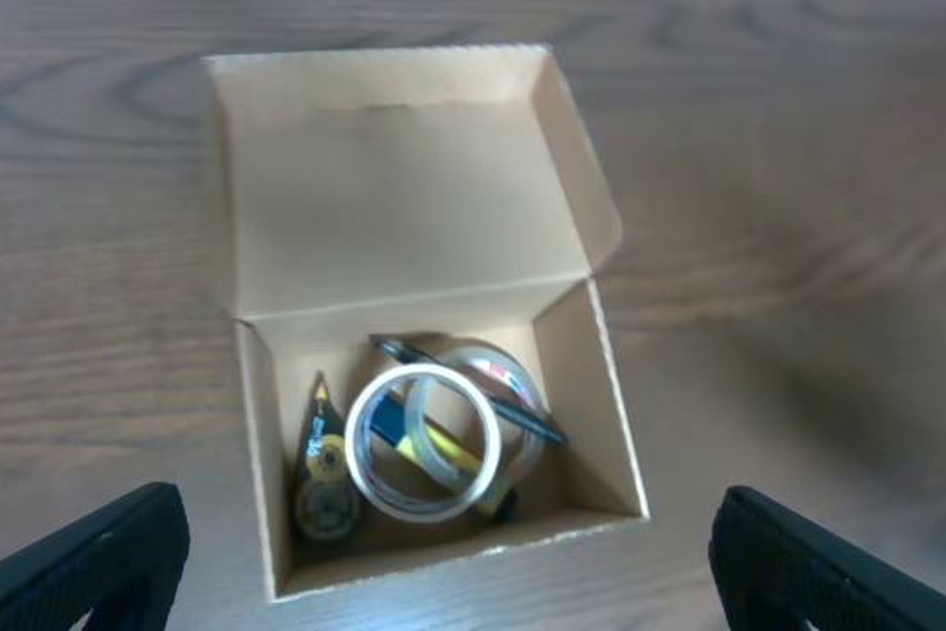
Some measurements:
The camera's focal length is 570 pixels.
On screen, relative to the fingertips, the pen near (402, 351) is higher.
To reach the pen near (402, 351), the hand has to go left.
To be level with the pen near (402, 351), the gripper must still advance 240 millimeters.
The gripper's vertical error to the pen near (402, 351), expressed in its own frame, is 106 millimeters down.
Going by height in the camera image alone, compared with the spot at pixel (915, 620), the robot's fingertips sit higher.
